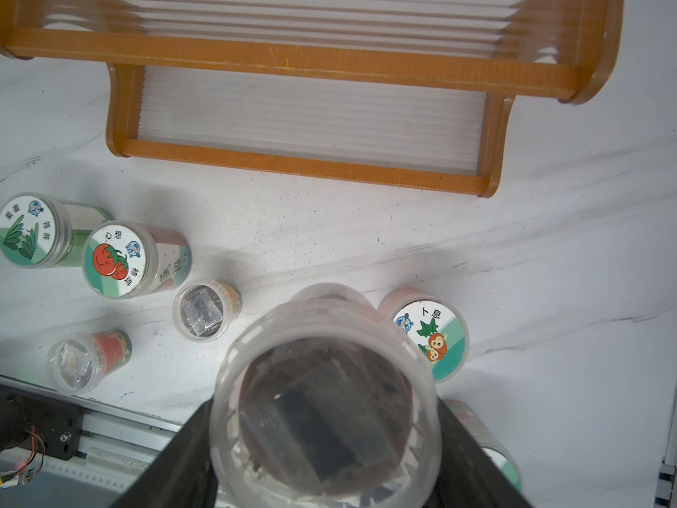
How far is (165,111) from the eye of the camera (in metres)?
0.388

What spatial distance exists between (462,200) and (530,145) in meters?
0.104

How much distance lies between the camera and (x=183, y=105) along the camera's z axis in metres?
0.387

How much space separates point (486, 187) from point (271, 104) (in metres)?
0.292

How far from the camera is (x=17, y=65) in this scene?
399 millimetres

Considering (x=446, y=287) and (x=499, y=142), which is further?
(x=446, y=287)

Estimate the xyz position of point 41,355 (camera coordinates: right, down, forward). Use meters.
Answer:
(-0.439, 0.140, 0.391)

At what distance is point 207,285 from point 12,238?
9.20 inches

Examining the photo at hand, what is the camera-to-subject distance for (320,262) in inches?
14.98

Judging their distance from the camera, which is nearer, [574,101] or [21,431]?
[574,101]

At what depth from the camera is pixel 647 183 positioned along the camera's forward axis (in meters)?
0.368

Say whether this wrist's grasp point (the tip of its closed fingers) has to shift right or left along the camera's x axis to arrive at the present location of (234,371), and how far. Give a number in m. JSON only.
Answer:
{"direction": "left", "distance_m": 0.022}

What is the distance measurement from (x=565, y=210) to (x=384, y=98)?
263 mm

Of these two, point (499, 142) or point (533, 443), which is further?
point (533, 443)

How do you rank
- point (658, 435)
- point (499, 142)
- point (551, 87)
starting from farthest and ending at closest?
1. point (658, 435)
2. point (499, 142)
3. point (551, 87)

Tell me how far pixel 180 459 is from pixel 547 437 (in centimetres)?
45.5

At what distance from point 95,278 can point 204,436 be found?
1.084 feet

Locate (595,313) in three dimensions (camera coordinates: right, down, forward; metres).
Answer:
(0.315, 0.069, 0.368)

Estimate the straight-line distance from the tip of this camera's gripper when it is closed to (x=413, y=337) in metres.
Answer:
0.211

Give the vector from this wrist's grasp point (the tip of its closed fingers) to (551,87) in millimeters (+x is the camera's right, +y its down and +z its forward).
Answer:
(161, -165, 124)

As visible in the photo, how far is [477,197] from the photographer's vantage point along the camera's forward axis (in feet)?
1.227

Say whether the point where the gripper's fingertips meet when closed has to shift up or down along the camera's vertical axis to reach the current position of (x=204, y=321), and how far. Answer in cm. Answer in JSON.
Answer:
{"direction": "down", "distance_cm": 2.4}

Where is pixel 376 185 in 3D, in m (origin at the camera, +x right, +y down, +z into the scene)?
(0.048, -0.085, 0.379)

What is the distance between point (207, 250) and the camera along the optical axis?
386mm

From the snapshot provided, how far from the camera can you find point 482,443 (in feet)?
0.942

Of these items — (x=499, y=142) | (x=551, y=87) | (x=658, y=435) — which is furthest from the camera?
(x=658, y=435)

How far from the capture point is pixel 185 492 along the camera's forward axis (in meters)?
0.067
